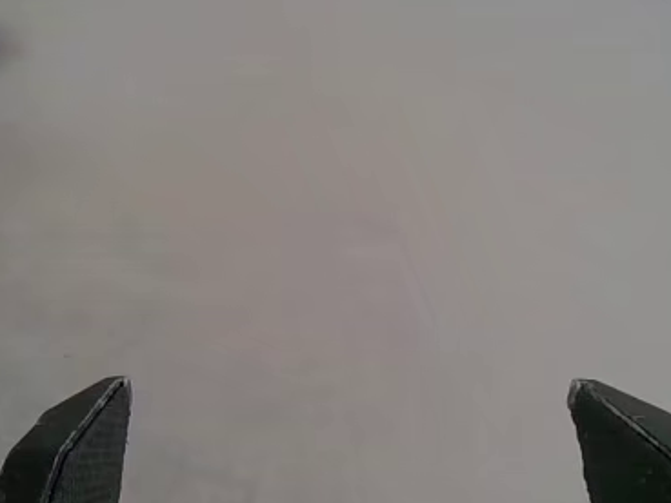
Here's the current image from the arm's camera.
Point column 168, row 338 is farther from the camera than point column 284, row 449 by 2.9 cm.
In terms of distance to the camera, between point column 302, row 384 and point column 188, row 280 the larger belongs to point column 188, row 280.
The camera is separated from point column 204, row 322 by 21.4 cm.
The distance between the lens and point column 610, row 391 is 9.8 cm.
